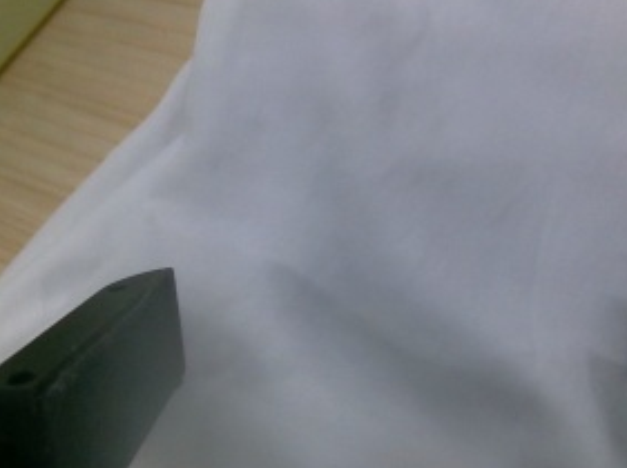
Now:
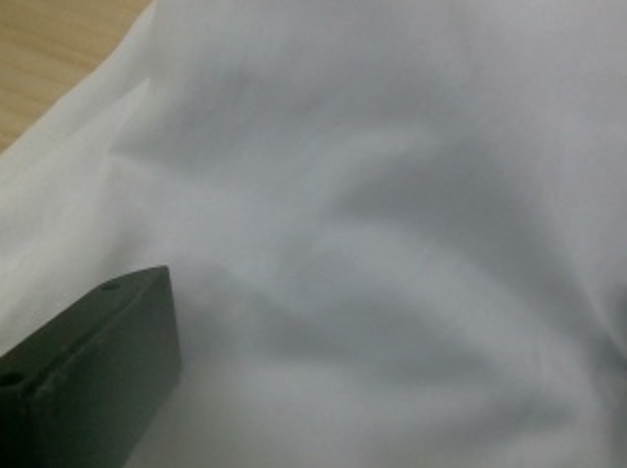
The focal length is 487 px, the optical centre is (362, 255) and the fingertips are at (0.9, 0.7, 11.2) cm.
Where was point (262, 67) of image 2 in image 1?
[275, 113]
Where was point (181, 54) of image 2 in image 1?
[207, 108]
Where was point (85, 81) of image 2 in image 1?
[129, 137]
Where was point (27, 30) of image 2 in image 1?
[77, 93]
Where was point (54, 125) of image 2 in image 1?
[105, 179]
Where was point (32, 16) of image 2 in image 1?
[81, 80]
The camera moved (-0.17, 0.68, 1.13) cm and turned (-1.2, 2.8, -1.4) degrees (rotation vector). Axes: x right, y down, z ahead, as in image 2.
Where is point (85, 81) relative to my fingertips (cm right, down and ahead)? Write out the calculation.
In image 1: (129, 137)
Lens distortion: small
Corrected for the turn = (129, 137) rotated by (1.2, -2.8, 1.4) degrees = (101, 117)
Shift in y = 117 - 81 = 36 px
Pixels from centre = 117 - 255 = -138 px
Depth = (focal length * move down - pixels from centre * move ahead) / shift = (487 * 0.68 - (-138) * 1.13) / 36 = (331.16 - (-155.94)) / 36 = 487.1 / 36 = 13.5 cm
Right of the camera = (x - centre x) * depth / focal length = (85 - 362) * 13.5 / 487 = -7.7 cm
Down from the camera = (y - centre y) * depth / focal length = (81 - 255) * 13.5 / 487 = -4.8 cm
From the fingertips = (right, down, depth) - fingertips = (-7.7, -4.8, 13.5) - (0.9, 0.7, 11.2) = (-8.6, -5.5, 2.3) cm
If I closed now, would that point be between the fingertips? no
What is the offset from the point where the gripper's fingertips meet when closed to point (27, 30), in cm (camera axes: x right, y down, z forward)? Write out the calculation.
In image 1: (77, 93)
Lens distortion: small
Corrected for the turn = (77, 93) rotated by (1.2, -2.8, 1.4) degrees = (46, 69)
Shift in y = 69 - 30 = 39 px
Pixels from centre = 69 - 255 = -186 px
Depth = (focal length * move down - pixels from centre * move ahead) / shift = (487 * 0.68 - (-186) * 1.13) / 39 = (331.16 - (-210.18)) / 39 = 541.34 / 39 = 13.9 cm
Right of the camera: about -9.7 cm
Down from the camera: about -6.5 cm
From the fingertips = (right, down, depth) - fingertips = (-9.7, -6.5, 13.9) - (0.9, 0.7, 11.2) = (-10.6, -7.2, 2.7) cm
If I closed now, would that point be between the fingertips? no
